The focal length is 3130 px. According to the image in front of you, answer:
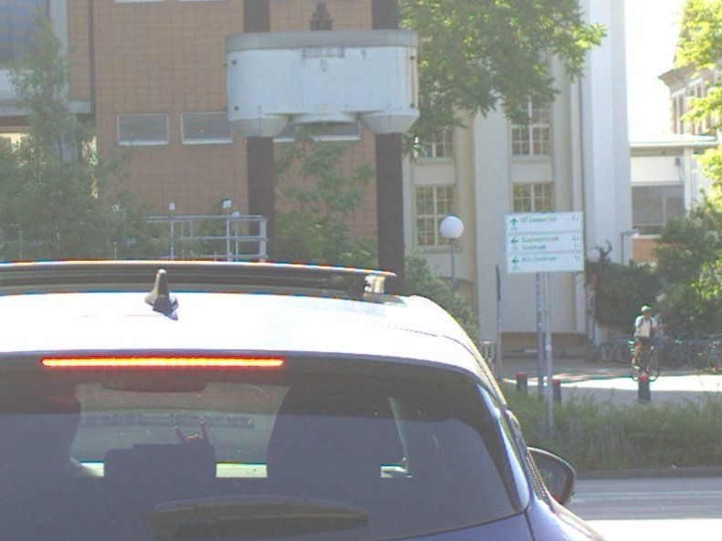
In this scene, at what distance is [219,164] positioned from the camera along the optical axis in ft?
261

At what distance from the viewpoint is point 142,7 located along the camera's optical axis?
79502 mm

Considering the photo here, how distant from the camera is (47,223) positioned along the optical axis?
1661 inches

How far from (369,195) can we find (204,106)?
13.7 m

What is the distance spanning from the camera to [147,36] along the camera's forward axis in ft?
261

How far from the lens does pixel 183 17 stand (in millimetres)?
79603

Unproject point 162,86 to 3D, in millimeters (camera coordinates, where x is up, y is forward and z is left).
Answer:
(4652, 79535, 5059)

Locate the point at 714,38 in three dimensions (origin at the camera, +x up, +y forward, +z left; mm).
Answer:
(5851, 79891, -8971)

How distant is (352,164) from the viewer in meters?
68.3

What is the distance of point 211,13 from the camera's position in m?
79.6

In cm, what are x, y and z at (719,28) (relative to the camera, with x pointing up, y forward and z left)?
(609, 7979, -909)

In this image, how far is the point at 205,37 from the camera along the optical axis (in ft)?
261

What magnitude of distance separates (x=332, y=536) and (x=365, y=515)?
6cm

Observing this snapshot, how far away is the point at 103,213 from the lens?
4110 cm
